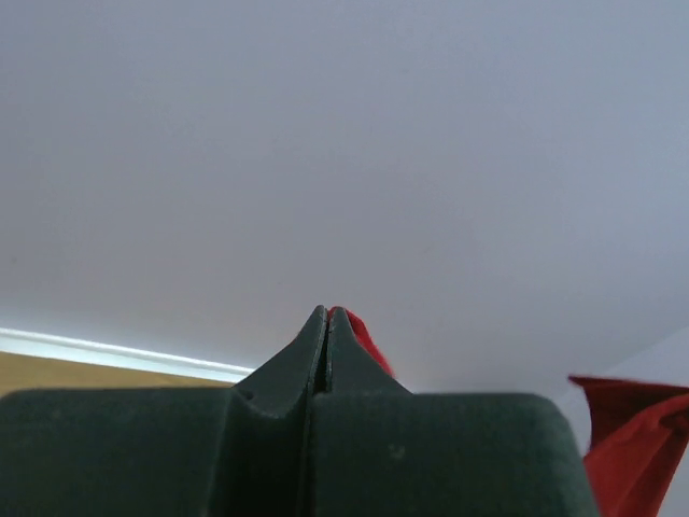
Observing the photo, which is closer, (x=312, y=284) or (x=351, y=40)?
(x=351, y=40)

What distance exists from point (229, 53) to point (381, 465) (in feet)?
1.230

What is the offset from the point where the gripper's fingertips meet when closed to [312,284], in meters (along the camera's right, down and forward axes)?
(-0.038, 0.009, 0.399)

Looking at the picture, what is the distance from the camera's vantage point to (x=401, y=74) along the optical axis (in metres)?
0.370

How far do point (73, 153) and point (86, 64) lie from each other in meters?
0.090

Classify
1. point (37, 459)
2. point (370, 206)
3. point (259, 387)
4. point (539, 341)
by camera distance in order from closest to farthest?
point (37, 459) < point (259, 387) < point (370, 206) < point (539, 341)

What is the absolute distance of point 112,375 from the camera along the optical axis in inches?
22.34

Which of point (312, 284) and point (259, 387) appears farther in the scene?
point (312, 284)

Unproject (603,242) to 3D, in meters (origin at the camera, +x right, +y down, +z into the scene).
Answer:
(0.341, -0.028, 0.556)

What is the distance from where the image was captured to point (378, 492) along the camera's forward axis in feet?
0.096

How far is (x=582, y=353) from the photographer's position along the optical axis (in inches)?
30.12

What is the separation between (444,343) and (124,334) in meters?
0.478

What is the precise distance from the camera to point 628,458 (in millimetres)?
343

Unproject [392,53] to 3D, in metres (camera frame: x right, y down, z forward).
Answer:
(0.038, -0.179, 0.356)

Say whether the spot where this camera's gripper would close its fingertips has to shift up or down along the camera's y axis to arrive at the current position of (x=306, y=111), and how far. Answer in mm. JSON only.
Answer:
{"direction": "up", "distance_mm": 157}

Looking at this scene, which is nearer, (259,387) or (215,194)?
(259,387)

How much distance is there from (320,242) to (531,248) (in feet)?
0.906

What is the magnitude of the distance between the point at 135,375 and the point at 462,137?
1.718 ft

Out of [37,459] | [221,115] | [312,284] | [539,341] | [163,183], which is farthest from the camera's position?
[539,341]

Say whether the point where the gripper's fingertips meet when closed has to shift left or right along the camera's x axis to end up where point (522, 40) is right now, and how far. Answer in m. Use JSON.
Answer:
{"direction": "right", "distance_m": 0.158}

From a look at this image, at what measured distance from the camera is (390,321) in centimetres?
62.4

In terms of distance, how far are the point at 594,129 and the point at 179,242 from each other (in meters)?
0.462

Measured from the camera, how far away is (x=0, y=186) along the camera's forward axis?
0.401m

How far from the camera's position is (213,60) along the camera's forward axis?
343mm

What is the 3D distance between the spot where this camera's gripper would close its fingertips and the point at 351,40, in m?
0.282

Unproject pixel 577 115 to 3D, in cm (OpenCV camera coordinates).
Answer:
(23.0, -14.8, 41.7)

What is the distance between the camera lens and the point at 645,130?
43.8cm
